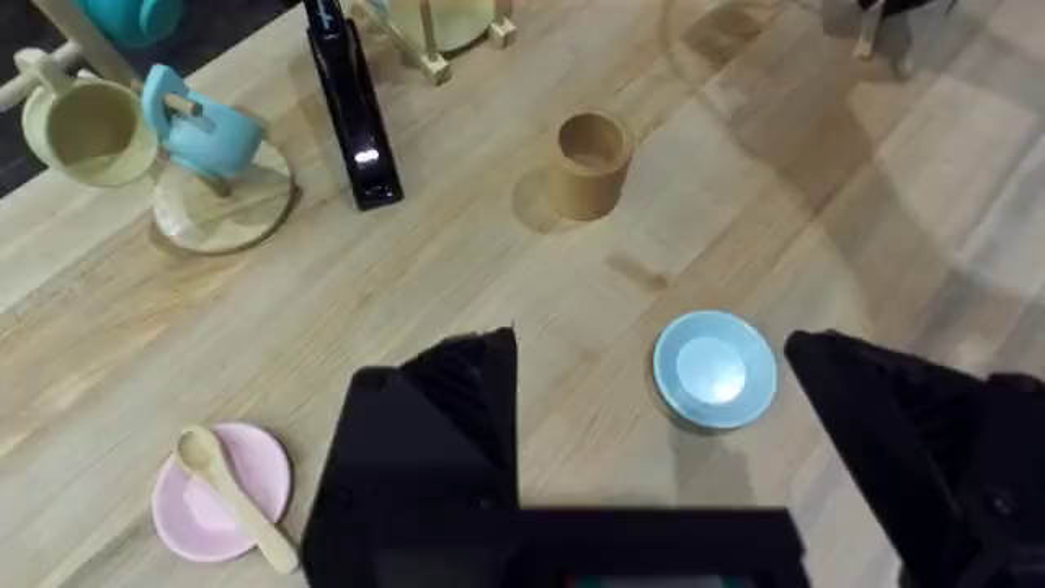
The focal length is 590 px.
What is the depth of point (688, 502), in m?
0.36
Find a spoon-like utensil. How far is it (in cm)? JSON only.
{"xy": [229, 490], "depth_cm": 34.4}
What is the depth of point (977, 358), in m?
0.40
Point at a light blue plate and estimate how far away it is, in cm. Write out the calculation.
Location: (715, 368)
Endpoints: (652, 370), (776, 370)
Size in the image = 776 - 652 = 124 px
Real size: about 8.1 cm
Depth = focal length * real size / size in the image = 590 * 8.1 / 124 = 38.5 cm
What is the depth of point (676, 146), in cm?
46.7
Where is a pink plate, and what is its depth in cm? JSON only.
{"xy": [178, 512], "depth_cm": 34.9}
